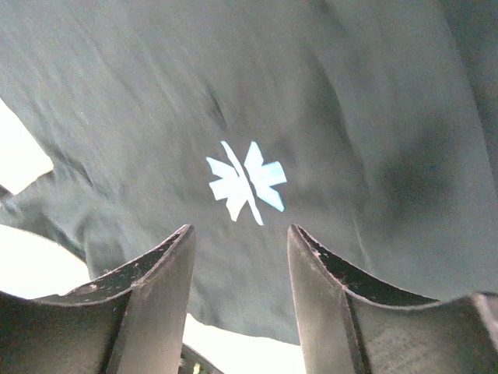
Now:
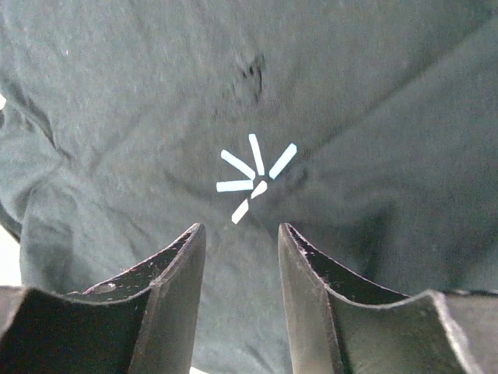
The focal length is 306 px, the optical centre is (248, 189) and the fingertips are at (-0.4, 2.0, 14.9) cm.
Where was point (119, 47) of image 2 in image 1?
[119, 107]
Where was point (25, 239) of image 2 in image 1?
[90, 261]
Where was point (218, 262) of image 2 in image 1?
[233, 253]
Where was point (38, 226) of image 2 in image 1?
[97, 249]
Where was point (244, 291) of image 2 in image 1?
[260, 271]
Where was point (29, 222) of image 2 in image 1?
[90, 248]
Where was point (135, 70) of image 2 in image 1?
[133, 120]
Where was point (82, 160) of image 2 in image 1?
[115, 193]
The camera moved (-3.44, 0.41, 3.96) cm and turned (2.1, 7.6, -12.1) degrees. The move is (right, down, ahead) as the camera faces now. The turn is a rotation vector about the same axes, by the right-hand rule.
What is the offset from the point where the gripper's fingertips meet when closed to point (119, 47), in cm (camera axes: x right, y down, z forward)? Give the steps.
In image 1: (119, 107)
Lens distortion: small
Corrected for the turn = (119, 107) rotated by (-2.1, -7.6, 12.1) degrees = (91, 83)
Shift in y = 83 - 47 = 36 px
Pixels from centre = 83 - 189 = -106 px
Depth = (focal length × move down - pixels from centre × move ahead) / shift = (306 × 0.41 - (-106) × 3.96) / 36 = (125.46 - (-419.76)) / 36 = 545.22 / 36 = 15.1 cm
Right of the camera ≈ -6.5 cm
Down from the camera ≈ -7.1 cm
Offset = (right, down, depth) - fingertips = (-6.5, -7.1, 15.1) - (-0.4, 2.0, 14.9) = (-6.1, -9.1, 0.2) cm
Would closing now pinch that exact spot? no
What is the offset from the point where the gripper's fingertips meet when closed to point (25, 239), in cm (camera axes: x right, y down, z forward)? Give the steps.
In image 1: (90, 261)
Lens distortion: small
Corrected for the turn = (90, 261) rotated by (-2.1, -7.6, 12.1) degrees = (19, 237)
Shift in x = 19 - 25 = -6 px, too small to triangulate
Depth by eye ≈ 23.9 cm
Right of the camera ≈ -17.7 cm
Down from the camera ≈ 4.0 cm
Offset = (right, down, depth) - fingertips = (-17.7, 4.0, 23.9) - (-0.4, 2.0, 14.9) = (-17.3, 2.0, 9.0) cm
Would closing now pinch that exact spot? no
